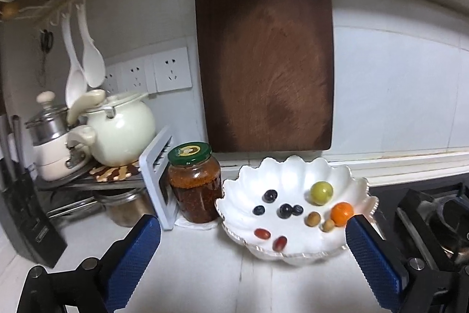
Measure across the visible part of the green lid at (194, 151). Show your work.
True size ≈ 7.9 cm
Endpoints: (169, 160), (210, 146)
Apparent size = √((210 − 169)² + (160 − 146)²) = 43 px
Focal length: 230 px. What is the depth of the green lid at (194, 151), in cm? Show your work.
Depth = focal length × true size / apparent size = 230 × 7.9 / 43 = 42.3 cm
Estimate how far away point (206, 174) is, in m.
0.392
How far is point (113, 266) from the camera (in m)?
0.066
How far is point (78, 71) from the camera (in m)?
0.358
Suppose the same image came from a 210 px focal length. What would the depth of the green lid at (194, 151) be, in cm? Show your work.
Depth = focal length × true size / apparent size = 210 × 7.9 / 43 = 38.6 cm
